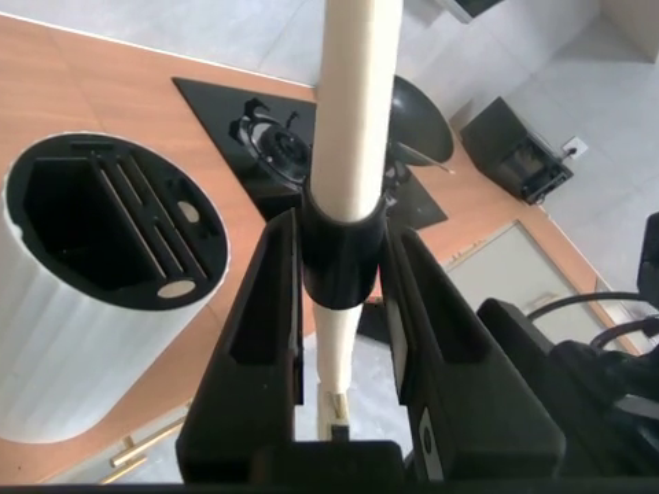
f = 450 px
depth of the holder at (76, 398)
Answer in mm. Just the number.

253

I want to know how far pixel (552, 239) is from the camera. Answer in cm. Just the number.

168.4

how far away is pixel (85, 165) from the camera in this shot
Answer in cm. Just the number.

24.4

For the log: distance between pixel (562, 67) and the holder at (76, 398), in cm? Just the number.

193.6

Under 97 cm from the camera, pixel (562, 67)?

Nope.

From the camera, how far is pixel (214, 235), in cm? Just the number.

27.5

